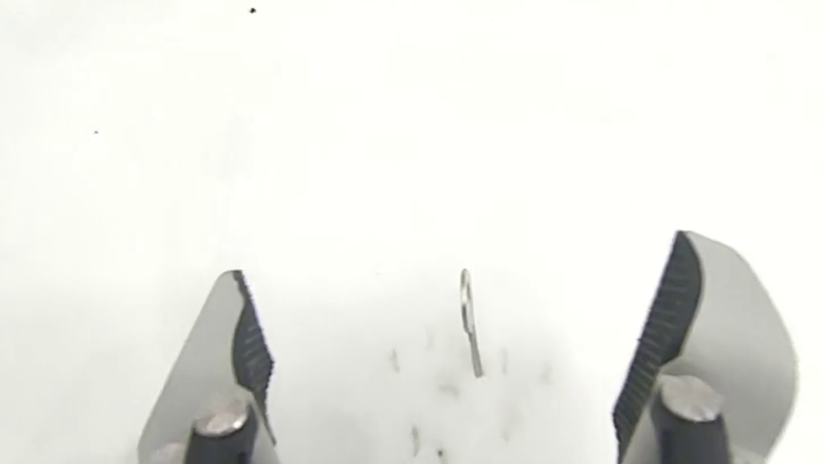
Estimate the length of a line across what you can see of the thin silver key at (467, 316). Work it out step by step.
Physical size ≈ 3.4 cm
Opposite edges: (461, 270), (476, 376)
Size in the image = √((476 - 461)² + (376 - 270)²) = 107 px
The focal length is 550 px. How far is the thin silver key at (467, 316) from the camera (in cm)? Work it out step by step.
Depth = focal length · physical size / size in the image = 550 · 3.4 / 107 = 17.5 cm
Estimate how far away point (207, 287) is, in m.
0.169
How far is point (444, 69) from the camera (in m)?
0.202
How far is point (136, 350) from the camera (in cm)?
16.1
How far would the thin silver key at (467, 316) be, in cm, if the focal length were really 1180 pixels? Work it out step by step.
Depth = focal length · physical size / size in the image = 1180 · 3.4 / 107 = 37.5 cm
